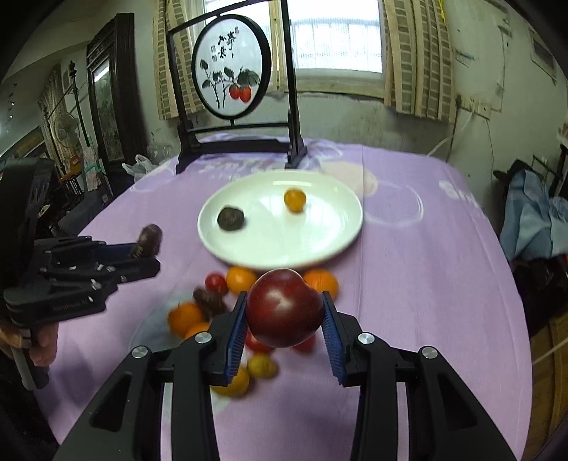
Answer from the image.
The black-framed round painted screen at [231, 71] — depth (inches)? 15.4 inches
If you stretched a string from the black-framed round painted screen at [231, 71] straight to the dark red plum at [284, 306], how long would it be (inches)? 21.3 inches
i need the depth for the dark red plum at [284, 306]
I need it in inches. 3.7 inches
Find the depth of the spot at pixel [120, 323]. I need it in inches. 8.8 inches
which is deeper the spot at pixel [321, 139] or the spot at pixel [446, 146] the spot at pixel [446, 146]
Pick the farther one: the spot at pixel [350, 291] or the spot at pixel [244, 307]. the spot at pixel [350, 291]
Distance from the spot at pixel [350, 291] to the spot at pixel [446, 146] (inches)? 41.1 inches
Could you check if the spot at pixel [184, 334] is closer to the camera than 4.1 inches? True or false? false
